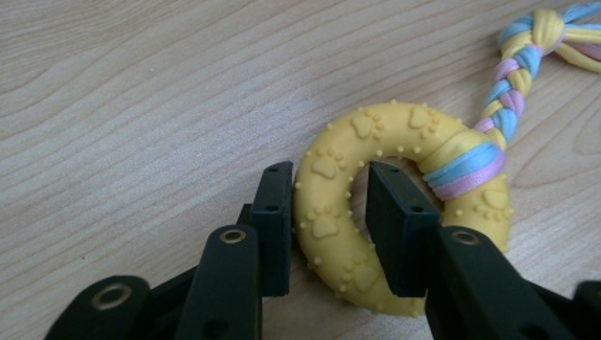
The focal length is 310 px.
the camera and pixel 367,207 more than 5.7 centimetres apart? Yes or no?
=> Yes.
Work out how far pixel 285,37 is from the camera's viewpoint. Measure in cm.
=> 13.1 centimetres.
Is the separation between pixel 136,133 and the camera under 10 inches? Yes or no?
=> Yes.
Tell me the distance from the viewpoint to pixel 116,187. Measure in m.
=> 0.113 metres.
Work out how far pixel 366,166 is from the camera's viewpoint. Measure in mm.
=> 101 millimetres.
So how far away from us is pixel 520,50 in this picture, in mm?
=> 115 millimetres.
